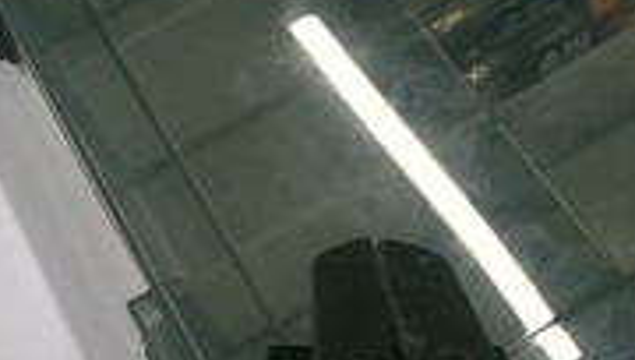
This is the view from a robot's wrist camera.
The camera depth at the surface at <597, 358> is 11.4 centimetres.
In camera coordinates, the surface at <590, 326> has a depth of 11.6 centimetres.
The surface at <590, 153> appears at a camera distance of 17.7 centimetres.
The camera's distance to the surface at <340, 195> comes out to 13.4 centimetres.
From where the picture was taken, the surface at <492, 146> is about 13.6 centimetres away.
